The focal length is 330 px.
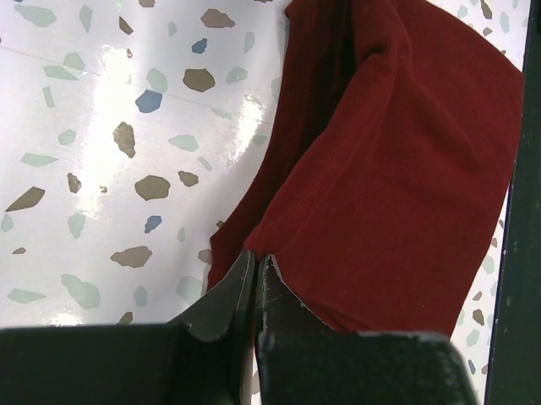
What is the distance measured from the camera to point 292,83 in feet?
0.721

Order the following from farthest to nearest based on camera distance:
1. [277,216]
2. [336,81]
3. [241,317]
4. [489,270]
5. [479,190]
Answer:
[489,270]
[479,190]
[336,81]
[277,216]
[241,317]

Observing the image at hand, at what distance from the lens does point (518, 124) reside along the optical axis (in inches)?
10.20

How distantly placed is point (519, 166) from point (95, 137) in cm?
37.1

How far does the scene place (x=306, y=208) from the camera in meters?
0.161

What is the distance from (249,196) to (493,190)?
7.37 inches

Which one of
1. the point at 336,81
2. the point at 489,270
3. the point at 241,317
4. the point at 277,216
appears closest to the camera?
the point at 241,317

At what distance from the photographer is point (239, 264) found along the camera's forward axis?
0.125 meters

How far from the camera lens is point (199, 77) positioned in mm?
199

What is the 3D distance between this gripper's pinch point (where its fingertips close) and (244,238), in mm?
59

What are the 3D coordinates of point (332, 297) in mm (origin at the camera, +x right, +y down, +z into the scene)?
(37, 61, 217)

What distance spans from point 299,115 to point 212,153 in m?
0.064

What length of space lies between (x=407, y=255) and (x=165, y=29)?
0.708 feet

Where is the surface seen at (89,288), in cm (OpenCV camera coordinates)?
(-10.1, 4.5, 17.6)

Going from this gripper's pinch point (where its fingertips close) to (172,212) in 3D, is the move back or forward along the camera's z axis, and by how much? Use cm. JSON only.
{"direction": "forward", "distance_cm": 4.5}

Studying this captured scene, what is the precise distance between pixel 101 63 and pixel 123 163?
55 mm

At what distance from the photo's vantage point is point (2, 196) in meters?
0.160

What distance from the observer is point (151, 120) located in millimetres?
188

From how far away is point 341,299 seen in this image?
0.721 ft

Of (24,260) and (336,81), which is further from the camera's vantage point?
(336,81)

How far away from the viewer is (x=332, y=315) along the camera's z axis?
218mm

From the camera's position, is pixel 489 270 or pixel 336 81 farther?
pixel 489 270

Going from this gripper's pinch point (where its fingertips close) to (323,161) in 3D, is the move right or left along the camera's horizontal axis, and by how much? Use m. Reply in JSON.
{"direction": "right", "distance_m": 0.032}

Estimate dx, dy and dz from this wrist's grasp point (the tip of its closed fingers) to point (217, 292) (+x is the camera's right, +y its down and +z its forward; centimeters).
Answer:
(-0.9, 0.1, -5.1)

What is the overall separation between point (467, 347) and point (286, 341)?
340mm

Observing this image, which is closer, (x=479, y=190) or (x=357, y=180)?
(x=357, y=180)

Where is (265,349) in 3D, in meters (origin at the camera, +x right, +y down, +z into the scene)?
(-0.001, 0.015, 0.033)
